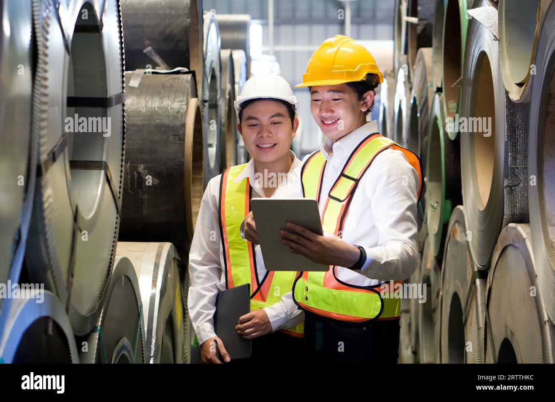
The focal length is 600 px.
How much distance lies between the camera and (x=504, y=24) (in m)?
2.04

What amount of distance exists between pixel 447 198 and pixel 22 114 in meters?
2.61

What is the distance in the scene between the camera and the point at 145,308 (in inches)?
106

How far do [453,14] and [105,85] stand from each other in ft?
7.67

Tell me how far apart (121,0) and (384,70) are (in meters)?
4.96

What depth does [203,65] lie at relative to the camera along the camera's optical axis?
13.7 feet

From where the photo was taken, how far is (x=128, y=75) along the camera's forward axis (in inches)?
133

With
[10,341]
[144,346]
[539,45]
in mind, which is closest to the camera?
[10,341]

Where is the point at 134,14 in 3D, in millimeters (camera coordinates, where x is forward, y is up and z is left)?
(3533, 1104, 845)

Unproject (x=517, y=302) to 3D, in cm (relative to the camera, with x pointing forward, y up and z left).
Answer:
(189, -32, -76)

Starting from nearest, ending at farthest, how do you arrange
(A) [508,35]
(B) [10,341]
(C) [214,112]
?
1. (B) [10,341]
2. (A) [508,35]
3. (C) [214,112]

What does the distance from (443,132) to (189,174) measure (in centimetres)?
144

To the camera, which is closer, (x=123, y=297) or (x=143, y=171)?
(x=123, y=297)

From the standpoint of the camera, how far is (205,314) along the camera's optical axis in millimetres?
2137

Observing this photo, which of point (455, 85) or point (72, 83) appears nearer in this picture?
point (72, 83)

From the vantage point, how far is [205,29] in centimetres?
435

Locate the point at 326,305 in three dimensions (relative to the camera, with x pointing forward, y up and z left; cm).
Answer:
(177, -31, -15)

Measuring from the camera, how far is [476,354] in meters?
2.46

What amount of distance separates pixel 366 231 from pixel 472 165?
4.15ft

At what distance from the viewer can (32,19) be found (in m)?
1.25

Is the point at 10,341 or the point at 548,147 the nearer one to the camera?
the point at 10,341

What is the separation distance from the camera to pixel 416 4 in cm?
518
